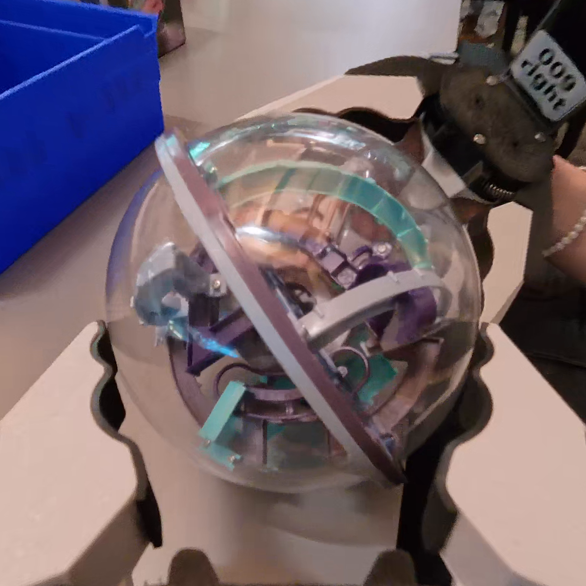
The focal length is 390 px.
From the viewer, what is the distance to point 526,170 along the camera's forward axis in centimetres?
21.6

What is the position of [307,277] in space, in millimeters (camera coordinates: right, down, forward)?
(5, -3, 113)

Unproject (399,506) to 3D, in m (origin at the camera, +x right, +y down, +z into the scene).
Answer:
(0.057, 0.116, 0.192)

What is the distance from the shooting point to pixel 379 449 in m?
0.106

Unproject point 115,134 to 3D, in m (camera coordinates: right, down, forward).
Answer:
(-0.167, -0.143, 0.399)

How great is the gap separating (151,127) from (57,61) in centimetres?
12.6

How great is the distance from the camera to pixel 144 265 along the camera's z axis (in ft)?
0.393

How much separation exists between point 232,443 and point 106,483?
0.165 feet

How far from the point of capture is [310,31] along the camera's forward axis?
0.777 m

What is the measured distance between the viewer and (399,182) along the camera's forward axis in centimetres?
13.2

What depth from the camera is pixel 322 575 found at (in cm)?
16.7

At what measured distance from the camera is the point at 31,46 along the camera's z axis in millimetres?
469

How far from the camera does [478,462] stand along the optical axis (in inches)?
2.84

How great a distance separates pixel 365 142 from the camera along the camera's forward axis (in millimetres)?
138
